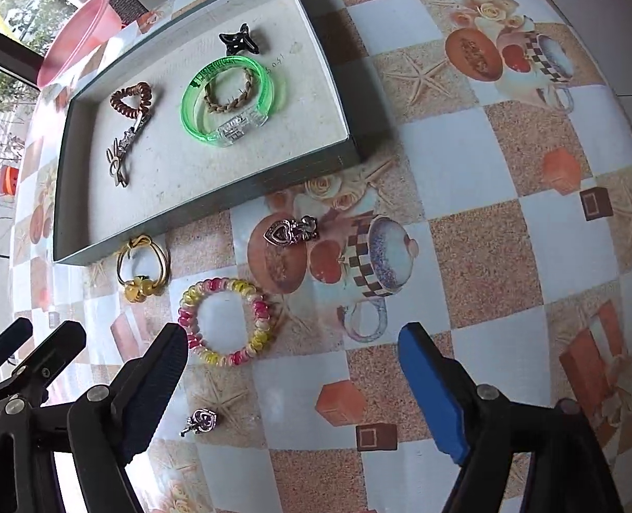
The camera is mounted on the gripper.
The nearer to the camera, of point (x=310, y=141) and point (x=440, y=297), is point (x=440, y=297).
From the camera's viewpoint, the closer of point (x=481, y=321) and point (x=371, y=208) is point (x=481, y=321).
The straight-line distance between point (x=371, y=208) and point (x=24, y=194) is 472 mm.
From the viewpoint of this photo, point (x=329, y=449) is 179 mm away.
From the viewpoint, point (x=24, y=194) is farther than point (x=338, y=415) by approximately 132 mm.
